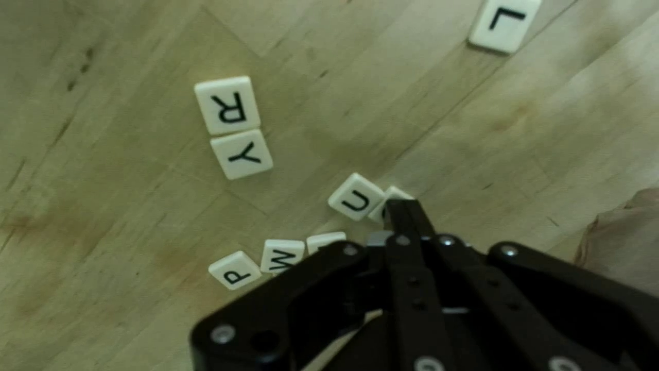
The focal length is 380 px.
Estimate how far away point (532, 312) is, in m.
0.086
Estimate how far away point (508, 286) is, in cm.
9.6
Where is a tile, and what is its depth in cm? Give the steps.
Location: (225, 96)
Edges: (201, 110), (255, 99)
Size in pixels = sqrt((255 - 201)^2 + (110 - 99)^2) = 55 px
Physical size ≈ 1.9 cm
Depth = focal length * physical size / size in pixels = 380 * 1.9 / 55 = 13.1 cm
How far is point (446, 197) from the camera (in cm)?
17.8
